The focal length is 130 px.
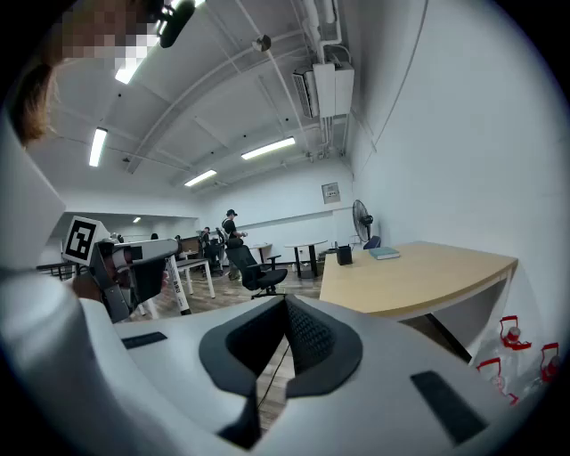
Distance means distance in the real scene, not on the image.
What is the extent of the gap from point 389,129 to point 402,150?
335 mm

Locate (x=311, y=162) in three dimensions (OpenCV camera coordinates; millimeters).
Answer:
(732, -1979, 3652)

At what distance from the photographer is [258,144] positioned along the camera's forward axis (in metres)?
2.783

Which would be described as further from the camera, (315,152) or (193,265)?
(315,152)

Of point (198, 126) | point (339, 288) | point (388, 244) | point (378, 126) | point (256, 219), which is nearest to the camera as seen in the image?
point (339, 288)

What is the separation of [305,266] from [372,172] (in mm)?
2697

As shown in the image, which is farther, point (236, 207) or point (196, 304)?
point (236, 207)

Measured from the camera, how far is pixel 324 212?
12.021ft

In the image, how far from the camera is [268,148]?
99.28 inches

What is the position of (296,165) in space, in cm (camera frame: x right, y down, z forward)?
(29.9, -195.5, 380.0)

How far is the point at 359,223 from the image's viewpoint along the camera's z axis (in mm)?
2316

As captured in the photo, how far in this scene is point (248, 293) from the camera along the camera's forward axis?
2.317 metres

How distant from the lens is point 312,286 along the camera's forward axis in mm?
2298

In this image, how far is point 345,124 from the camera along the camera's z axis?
236.8 centimetres

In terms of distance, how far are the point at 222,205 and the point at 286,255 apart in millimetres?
2943

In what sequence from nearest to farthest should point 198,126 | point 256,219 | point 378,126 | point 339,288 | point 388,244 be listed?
point 339,288, point 378,126, point 388,244, point 198,126, point 256,219

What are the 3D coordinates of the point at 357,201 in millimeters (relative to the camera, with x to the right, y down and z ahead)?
(1305, -525, 2271)

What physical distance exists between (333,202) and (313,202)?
0.540 meters

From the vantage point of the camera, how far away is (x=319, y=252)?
3734 millimetres

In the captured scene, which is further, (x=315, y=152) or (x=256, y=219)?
(x=256, y=219)

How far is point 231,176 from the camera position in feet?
13.031

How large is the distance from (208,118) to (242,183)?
7.967 ft

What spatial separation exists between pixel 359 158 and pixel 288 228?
258.2cm
